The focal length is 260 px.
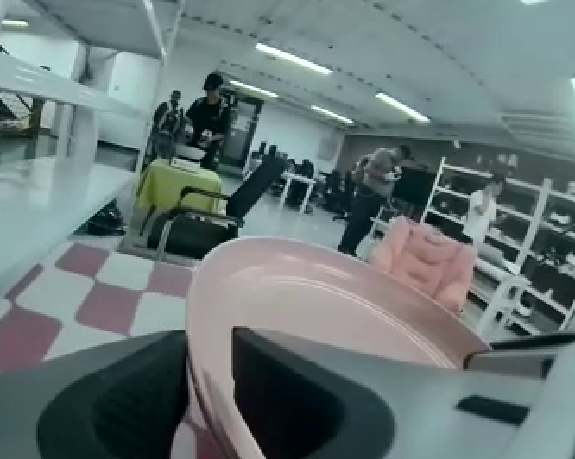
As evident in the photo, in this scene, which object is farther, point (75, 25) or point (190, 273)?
point (75, 25)

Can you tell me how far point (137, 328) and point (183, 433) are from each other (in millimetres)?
128

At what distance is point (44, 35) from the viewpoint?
2552mm

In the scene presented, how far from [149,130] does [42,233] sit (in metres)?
1.289

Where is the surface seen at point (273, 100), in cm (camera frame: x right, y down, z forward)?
(-19.7, -279.2, 533.6)

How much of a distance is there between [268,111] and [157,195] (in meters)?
4.270

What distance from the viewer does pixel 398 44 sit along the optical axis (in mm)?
2925

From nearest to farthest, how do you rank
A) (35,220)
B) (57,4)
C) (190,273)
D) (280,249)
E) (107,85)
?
1. (280,249)
2. (190,273)
3. (35,220)
4. (57,4)
5. (107,85)

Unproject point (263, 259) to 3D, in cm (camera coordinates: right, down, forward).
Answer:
(-1.6, 2.1, 17.7)

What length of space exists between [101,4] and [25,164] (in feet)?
2.930

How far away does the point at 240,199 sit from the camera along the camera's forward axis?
141.5 centimetres

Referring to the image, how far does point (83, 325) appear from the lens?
206mm

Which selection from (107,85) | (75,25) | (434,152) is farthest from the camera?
(434,152)

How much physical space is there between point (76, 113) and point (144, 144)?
1.806 feet

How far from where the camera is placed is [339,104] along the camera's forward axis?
5676mm

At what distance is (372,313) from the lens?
204mm

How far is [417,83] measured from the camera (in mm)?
3922

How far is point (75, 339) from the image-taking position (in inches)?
7.36

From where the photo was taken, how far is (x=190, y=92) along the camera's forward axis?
4.489 meters

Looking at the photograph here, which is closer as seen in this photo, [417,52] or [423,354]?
[423,354]

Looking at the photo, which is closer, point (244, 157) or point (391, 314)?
point (391, 314)

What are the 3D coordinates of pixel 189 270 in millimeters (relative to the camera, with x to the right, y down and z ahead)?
(-158, 69, 403)

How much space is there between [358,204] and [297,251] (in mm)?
3354
